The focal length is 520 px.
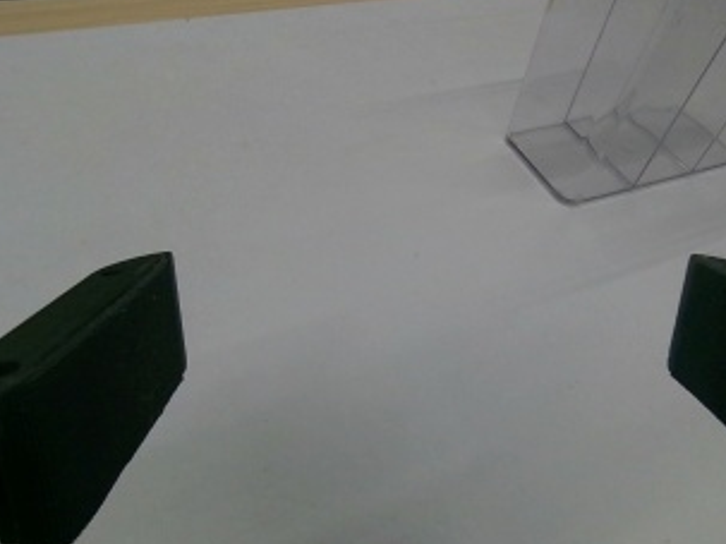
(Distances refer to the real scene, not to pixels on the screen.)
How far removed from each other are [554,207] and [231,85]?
7.47 inches

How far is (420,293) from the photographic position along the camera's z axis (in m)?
0.21

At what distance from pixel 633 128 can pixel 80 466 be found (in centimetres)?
23.5

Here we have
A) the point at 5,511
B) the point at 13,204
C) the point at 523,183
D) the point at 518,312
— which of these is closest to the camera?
the point at 5,511

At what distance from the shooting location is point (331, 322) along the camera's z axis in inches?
7.87

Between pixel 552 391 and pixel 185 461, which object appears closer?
pixel 185 461

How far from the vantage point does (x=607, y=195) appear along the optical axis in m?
0.26

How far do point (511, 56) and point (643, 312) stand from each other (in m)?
0.21

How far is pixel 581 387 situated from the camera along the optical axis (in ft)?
0.62

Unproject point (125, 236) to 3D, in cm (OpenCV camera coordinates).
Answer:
(-9.8, -1.5, 22.2)

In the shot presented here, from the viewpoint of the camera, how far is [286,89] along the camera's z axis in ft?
0.98

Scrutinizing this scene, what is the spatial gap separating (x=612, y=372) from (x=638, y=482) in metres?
0.04

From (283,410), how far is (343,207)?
10.1cm

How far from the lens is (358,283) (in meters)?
0.21

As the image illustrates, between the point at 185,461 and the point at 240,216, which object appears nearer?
the point at 185,461

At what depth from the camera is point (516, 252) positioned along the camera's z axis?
0.751 feet

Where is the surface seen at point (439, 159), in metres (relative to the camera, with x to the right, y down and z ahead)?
(0.040, -0.058, 0.267)

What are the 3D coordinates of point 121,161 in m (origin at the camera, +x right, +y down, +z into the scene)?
(-0.114, -0.052, 0.251)

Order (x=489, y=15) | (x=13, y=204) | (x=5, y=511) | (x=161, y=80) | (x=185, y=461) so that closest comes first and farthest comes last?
(x=5, y=511)
(x=185, y=461)
(x=13, y=204)
(x=161, y=80)
(x=489, y=15)

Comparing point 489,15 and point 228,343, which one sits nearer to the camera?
point 228,343

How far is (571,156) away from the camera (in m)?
0.27

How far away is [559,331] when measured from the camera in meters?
0.20

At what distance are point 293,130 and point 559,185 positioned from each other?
0.458ft
